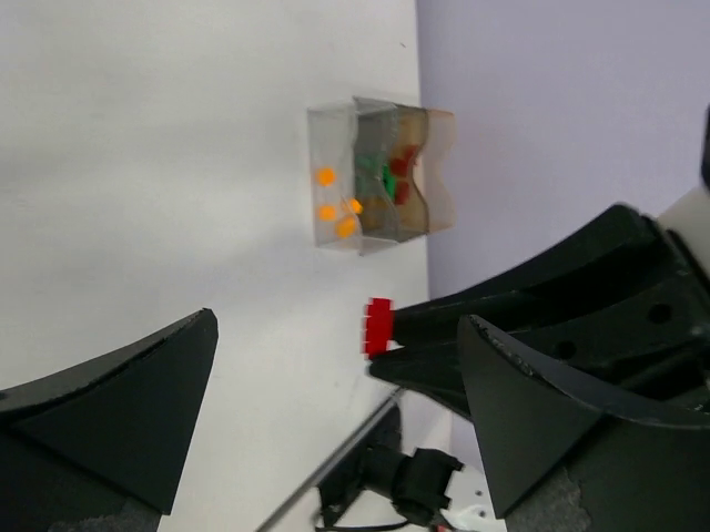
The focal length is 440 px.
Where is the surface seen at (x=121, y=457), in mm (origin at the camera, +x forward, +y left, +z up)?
(90, 49, -40)

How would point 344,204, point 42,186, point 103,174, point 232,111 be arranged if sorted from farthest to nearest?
point 344,204
point 232,111
point 103,174
point 42,186

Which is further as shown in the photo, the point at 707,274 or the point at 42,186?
the point at 42,186

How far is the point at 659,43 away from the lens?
1.669ft

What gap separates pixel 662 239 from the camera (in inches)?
6.24

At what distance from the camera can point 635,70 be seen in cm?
52.9

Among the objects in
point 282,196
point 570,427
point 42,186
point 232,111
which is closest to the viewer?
point 570,427

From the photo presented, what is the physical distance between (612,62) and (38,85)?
607 mm

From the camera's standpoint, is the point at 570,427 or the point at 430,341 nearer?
the point at 570,427

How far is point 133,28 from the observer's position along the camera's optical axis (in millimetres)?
305

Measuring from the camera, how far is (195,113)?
352 mm

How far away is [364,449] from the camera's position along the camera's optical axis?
1.999 ft

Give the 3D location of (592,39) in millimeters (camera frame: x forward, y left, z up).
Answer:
(543, -303, 291)

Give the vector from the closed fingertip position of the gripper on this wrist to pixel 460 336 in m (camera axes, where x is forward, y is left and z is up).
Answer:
(0.002, -0.043, -0.006)

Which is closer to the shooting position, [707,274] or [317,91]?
[707,274]

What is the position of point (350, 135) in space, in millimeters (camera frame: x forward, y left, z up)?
(520, 4, 160)

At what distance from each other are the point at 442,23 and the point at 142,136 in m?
0.508

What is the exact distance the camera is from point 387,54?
0.569m

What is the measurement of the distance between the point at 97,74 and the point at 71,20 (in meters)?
0.032

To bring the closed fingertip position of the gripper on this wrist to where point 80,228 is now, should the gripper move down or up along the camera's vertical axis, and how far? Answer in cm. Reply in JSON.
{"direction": "up", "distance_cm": 4.5}

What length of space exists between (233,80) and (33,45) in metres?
0.151

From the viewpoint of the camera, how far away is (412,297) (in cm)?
70.2

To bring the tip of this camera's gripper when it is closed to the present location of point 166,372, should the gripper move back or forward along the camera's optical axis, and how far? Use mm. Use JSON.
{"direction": "back", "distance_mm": 38}

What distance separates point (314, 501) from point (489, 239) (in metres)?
0.463

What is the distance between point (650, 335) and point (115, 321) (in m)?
0.325

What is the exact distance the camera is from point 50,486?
70mm

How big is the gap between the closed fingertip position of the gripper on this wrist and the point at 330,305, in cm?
37.9
